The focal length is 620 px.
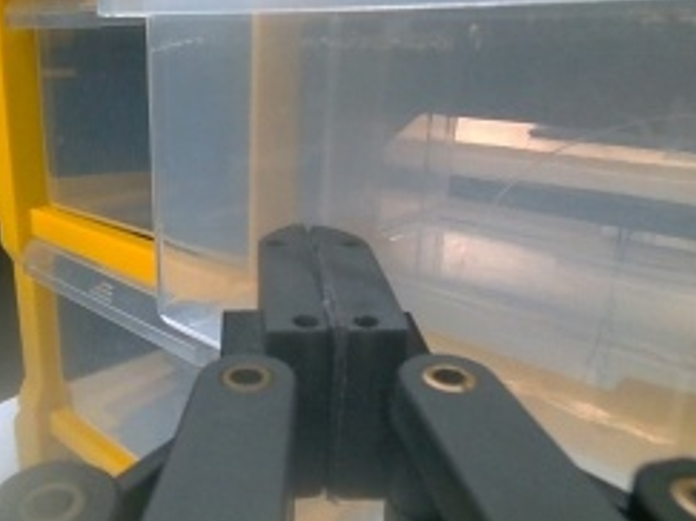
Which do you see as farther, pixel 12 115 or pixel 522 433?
pixel 12 115

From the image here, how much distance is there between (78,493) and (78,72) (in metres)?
0.198

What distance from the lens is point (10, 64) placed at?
220 millimetres

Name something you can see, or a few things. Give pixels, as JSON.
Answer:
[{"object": "clear drawer", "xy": [539, 156]}]

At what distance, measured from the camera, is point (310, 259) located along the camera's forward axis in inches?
4.63

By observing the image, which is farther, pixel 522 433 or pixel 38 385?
pixel 38 385

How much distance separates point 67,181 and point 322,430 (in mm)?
188

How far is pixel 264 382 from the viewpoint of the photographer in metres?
0.070

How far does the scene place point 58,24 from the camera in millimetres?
197

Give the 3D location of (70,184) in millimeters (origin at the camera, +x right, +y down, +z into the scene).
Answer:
(-109, -30, 232)

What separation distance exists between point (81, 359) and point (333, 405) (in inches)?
7.93

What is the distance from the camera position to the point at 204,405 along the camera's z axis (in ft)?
0.213

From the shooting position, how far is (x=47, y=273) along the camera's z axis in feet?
0.752

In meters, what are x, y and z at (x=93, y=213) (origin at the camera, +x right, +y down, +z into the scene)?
(-0.097, -0.018, 0.226)

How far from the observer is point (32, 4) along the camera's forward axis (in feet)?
0.664

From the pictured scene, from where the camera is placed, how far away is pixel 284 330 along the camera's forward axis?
3.34 inches

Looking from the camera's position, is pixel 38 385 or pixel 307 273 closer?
pixel 307 273

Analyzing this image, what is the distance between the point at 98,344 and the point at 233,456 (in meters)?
0.208
